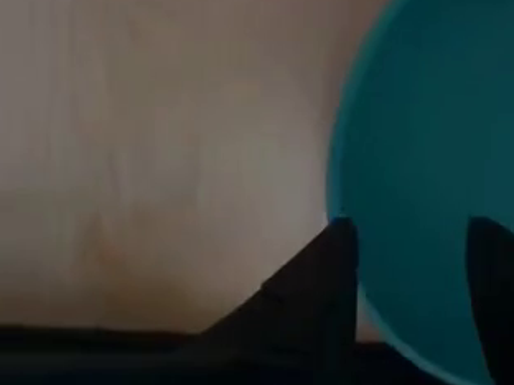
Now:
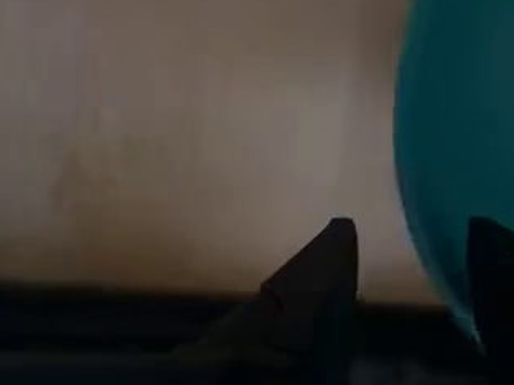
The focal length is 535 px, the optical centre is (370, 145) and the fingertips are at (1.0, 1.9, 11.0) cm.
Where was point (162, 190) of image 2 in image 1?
[162, 244]
